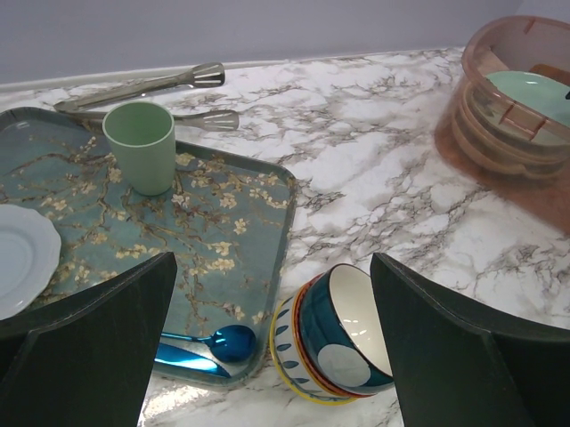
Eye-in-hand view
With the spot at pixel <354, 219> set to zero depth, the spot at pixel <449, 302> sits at -16.4 in.
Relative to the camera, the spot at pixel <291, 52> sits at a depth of 27.7 in.
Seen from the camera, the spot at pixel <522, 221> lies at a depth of 21.7 in.
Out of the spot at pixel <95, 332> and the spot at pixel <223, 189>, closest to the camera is the spot at pixel <95, 332>.
